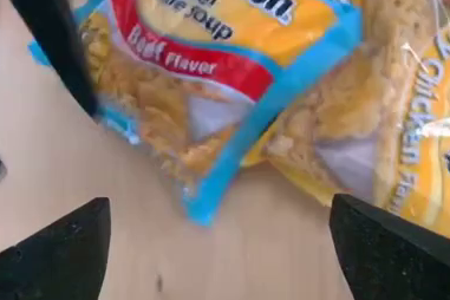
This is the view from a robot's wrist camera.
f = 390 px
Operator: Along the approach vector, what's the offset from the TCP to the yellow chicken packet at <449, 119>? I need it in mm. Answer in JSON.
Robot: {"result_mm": 49}
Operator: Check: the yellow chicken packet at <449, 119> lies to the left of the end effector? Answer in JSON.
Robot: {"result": false}
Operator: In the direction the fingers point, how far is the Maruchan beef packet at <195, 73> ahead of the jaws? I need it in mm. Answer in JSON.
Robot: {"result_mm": 88}
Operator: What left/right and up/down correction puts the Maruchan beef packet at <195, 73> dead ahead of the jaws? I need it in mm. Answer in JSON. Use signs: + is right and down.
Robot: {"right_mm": -5, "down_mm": -27}
